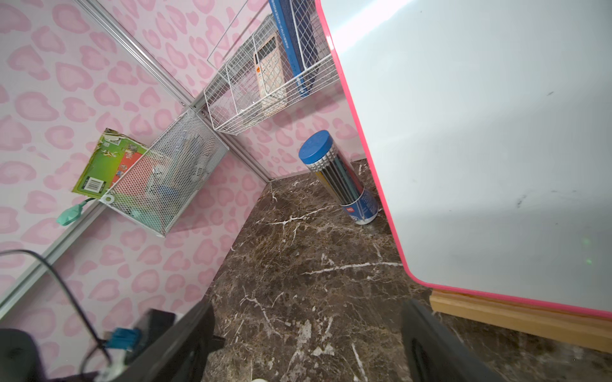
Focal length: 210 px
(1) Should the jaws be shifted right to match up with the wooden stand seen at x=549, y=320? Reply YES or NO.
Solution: YES
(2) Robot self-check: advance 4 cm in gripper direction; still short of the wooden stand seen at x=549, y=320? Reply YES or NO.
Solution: YES
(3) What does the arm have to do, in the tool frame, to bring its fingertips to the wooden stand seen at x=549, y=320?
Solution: 22.3 cm to the right, then 9.7 cm down, then 6.4 cm forward
